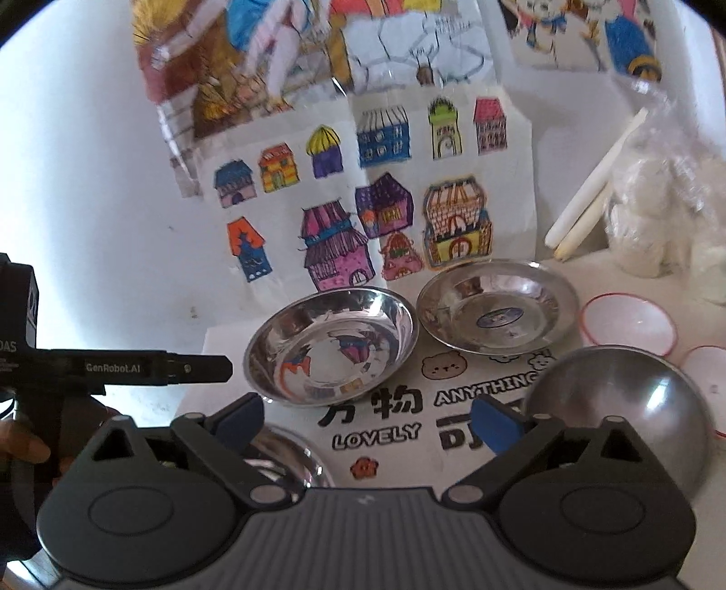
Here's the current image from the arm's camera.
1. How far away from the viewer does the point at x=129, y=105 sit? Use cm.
27.7 cm or so.
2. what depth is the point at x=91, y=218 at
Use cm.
Depth: 36.0 cm.
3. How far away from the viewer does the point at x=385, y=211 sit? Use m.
Depth: 0.365 m.
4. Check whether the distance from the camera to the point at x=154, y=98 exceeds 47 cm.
nope
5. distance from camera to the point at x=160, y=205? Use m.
The camera is 0.358 m from the point at x=160, y=205.
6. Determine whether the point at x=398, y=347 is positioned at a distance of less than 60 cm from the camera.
yep
